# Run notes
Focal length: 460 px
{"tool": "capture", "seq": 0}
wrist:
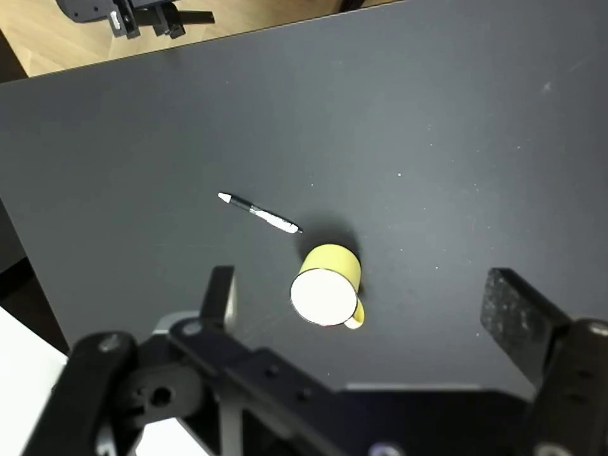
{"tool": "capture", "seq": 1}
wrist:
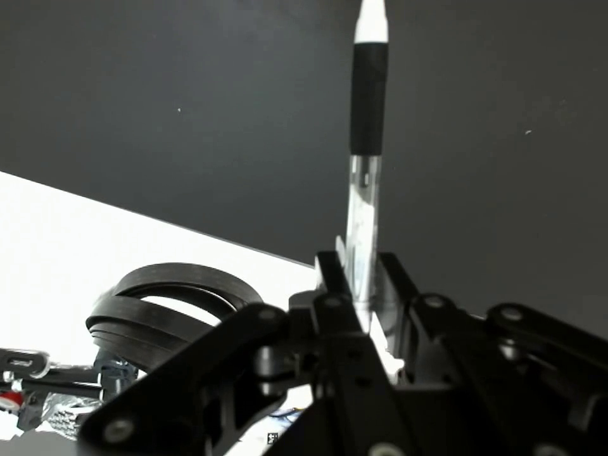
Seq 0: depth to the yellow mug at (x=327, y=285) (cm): 63
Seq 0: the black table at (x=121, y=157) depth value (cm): 72
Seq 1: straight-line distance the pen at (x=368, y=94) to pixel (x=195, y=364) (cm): 10
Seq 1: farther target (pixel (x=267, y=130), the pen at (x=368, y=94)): pixel (x=267, y=130)
